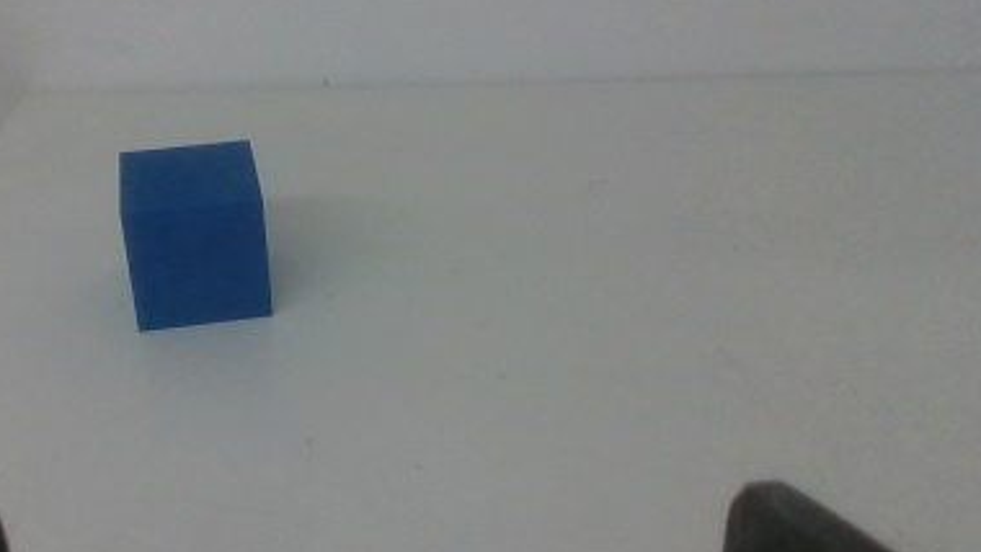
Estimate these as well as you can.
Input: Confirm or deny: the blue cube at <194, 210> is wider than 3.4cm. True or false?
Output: true
